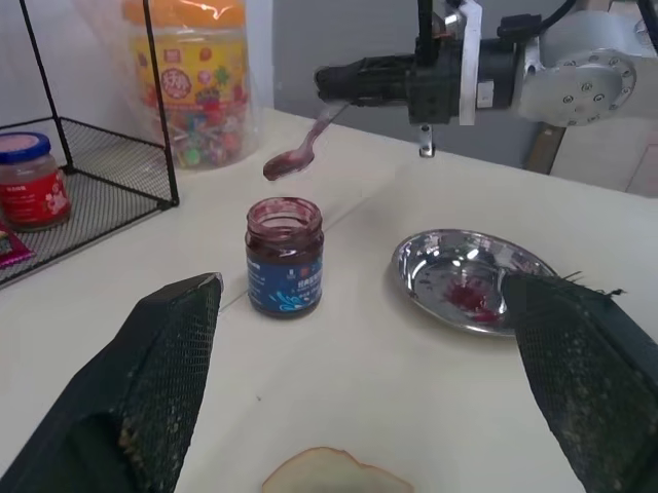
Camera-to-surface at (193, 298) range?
around 8.3 cm

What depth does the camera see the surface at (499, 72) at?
around 25.5 cm

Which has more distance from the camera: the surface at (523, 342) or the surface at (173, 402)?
the surface at (523, 342)

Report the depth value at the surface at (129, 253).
around 37.1 cm

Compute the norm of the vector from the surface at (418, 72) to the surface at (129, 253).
around 28.9 cm

